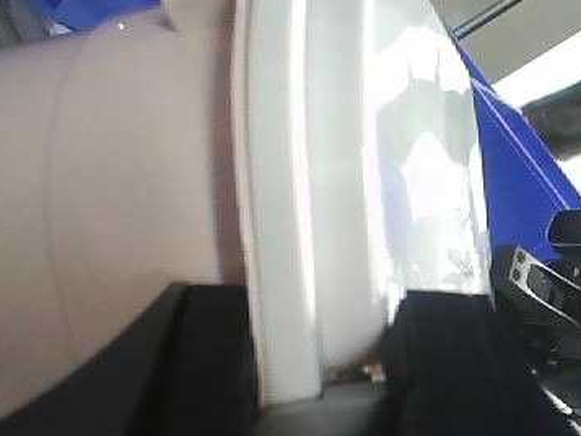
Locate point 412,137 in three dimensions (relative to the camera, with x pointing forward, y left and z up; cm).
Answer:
(13.8, -2.1, 1.4)

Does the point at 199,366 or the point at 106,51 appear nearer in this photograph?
the point at 199,366

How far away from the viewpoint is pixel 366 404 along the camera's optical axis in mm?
101

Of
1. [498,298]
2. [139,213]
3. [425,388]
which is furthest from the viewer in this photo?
[498,298]

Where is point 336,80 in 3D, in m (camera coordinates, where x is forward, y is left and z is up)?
(0.109, -0.006, 0.019)

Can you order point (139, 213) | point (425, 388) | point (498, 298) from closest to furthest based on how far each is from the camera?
point (425, 388), point (139, 213), point (498, 298)

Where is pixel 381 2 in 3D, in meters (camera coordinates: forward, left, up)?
(0.122, -0.014, 0.033)

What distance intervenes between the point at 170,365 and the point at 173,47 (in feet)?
0.179

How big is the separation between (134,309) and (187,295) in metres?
0.017

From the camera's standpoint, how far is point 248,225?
10.3 centimetres

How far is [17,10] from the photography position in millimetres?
594

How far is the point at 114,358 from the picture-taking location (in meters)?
0.094

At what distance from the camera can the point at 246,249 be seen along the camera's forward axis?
0.338 ft

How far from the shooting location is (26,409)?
8.4 centimetres

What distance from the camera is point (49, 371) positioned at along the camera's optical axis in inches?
5.16

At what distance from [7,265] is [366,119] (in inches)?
2.61

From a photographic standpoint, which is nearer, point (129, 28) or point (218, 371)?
point (218, 371)

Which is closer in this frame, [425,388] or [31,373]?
[425,388]

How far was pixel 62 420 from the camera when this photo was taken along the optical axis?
81 mm

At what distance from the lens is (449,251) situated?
0.147 m

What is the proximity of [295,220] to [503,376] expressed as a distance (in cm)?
3.1

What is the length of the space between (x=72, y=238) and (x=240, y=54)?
45 mm

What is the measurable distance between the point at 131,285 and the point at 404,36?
0.200 feet
